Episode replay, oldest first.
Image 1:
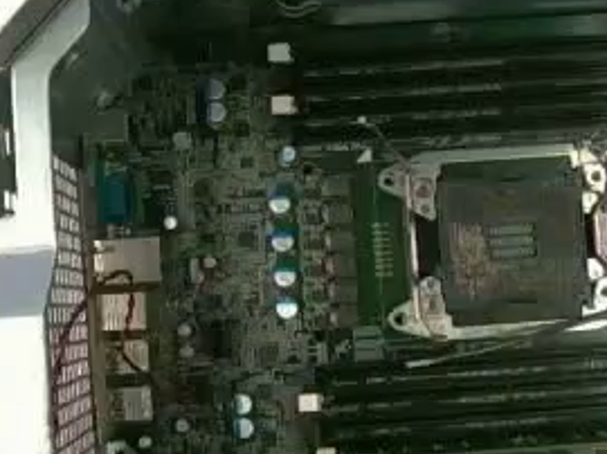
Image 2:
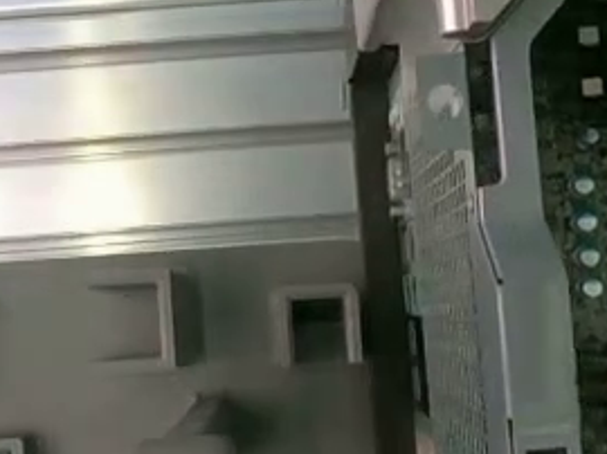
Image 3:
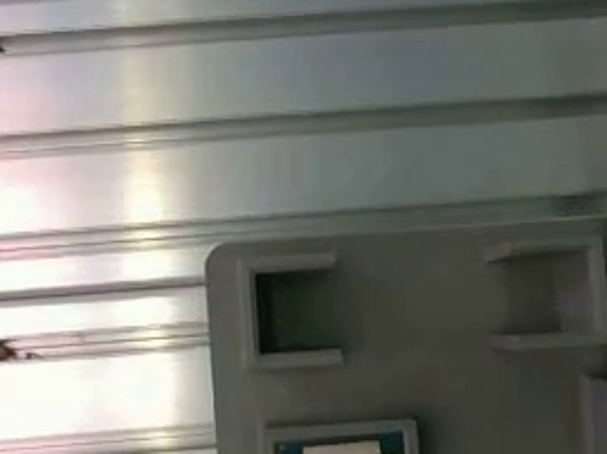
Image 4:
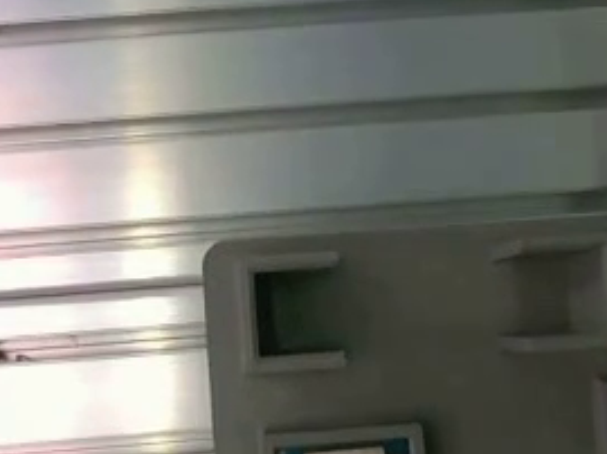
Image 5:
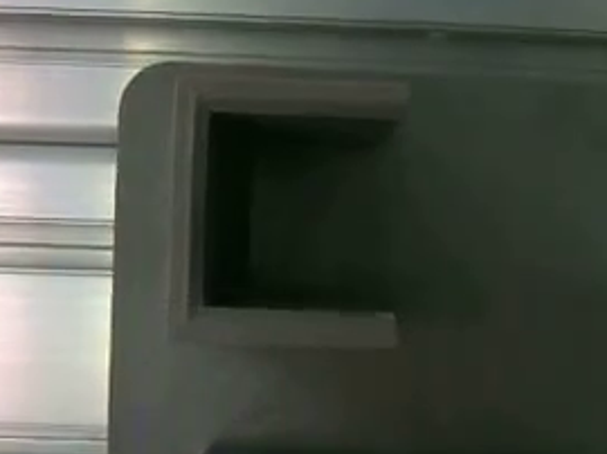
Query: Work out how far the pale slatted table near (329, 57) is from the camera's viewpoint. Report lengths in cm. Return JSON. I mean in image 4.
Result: {"estimate_cm": 34}
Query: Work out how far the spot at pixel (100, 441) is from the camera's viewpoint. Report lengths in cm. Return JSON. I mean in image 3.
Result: {"estimate_cm": 34}
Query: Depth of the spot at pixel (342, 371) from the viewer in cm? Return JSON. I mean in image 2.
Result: {"estimate_cm": 37}
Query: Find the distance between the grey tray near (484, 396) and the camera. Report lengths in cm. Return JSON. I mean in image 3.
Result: {"estimate_cm": 34}
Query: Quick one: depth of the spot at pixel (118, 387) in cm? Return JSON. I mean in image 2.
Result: {"estimate_cm": 36}
